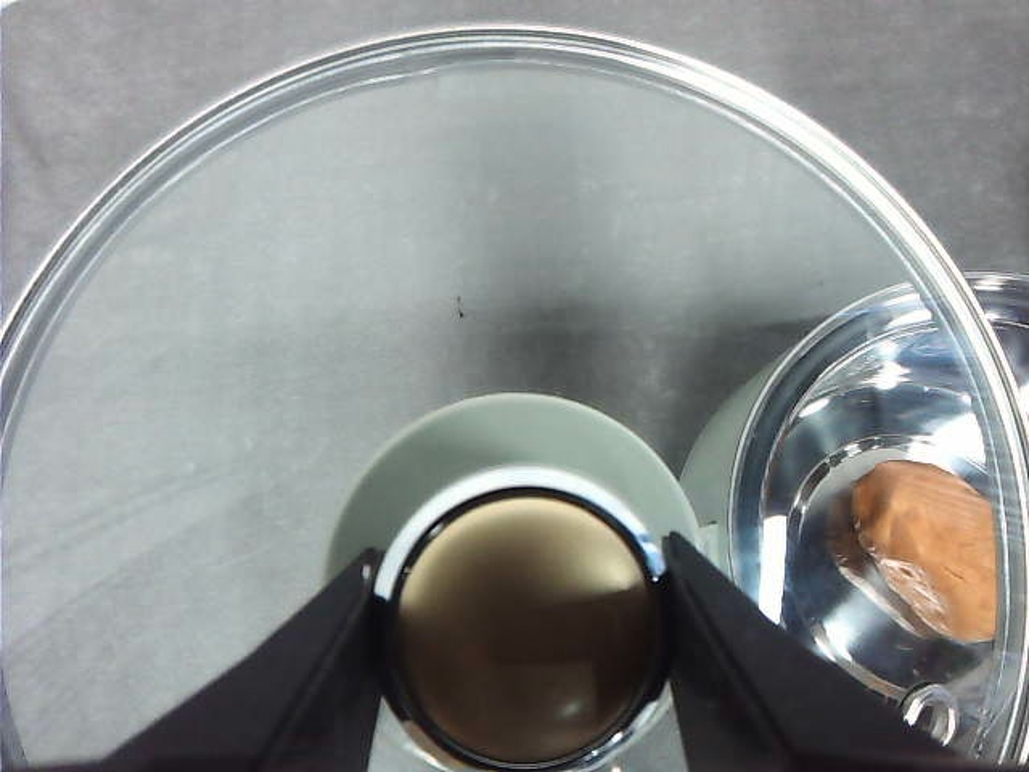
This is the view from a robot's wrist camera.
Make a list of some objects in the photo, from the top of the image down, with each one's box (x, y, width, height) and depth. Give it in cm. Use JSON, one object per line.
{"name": "stainless steel pot", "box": [682, 275, 347, 483], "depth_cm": 31.3}
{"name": "light green cup", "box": [328, 394, 370, 182], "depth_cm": 12.5}
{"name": "brown food piece", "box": [852, 460, 145, 182], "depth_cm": 32.9}

